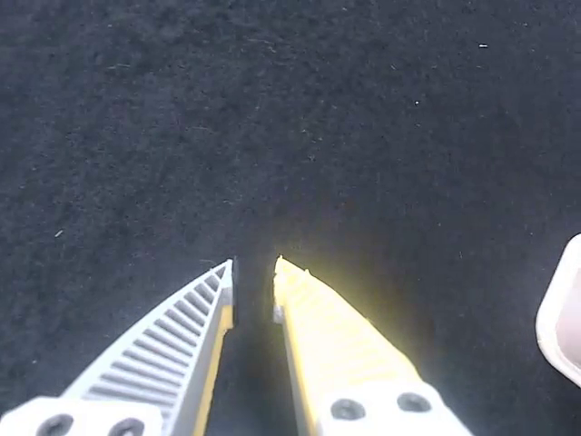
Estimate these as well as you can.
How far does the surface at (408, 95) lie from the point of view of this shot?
~20.0 cm

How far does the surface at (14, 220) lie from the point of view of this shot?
~14.6 cm

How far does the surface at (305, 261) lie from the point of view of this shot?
~16.9 cm

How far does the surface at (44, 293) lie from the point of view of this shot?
~14.3 cm

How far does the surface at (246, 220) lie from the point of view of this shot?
~16.7 cm

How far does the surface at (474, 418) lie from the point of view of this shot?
~17.5 cm

